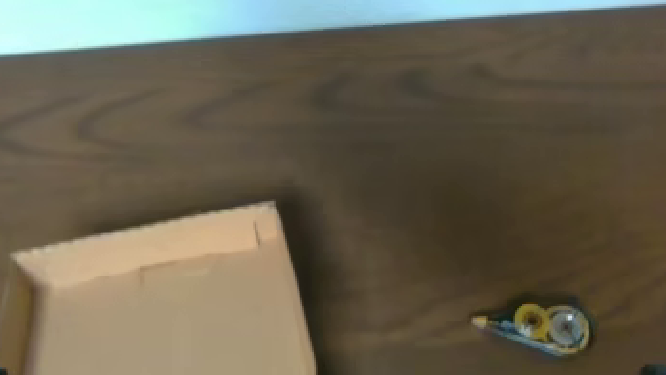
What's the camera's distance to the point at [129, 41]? 665 mm
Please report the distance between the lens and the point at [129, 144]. 606 mm
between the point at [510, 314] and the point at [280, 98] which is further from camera The point at [280, 98]
